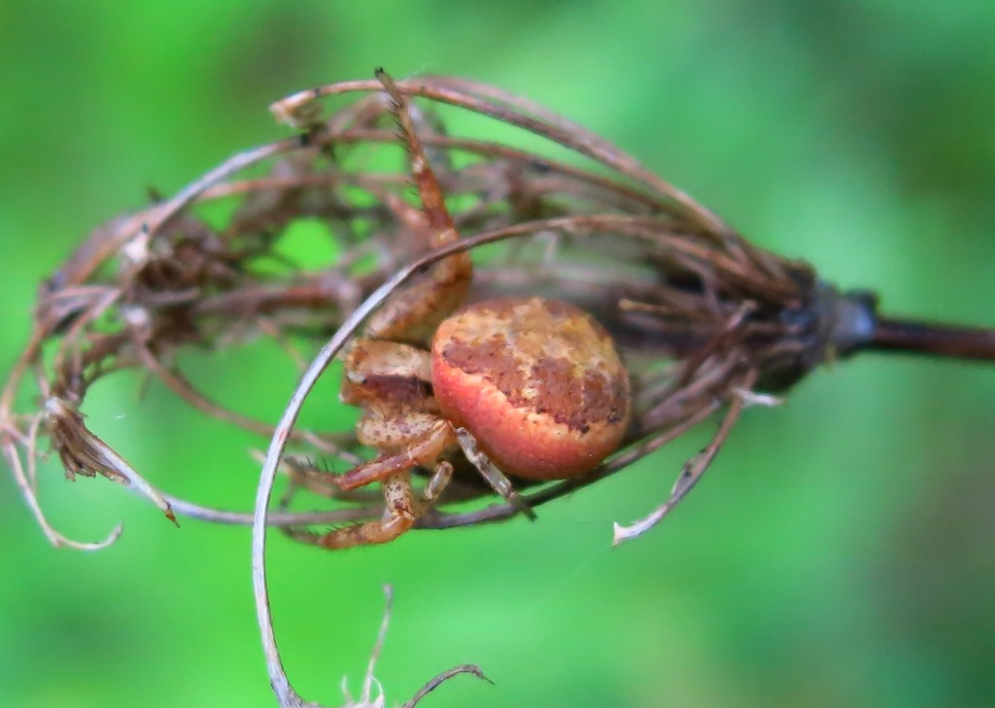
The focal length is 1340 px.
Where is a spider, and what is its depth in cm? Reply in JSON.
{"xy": [471, 379], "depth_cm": 3.9}
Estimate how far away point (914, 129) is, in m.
0.057
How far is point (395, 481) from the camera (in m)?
0.040
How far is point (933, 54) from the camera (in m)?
0.056
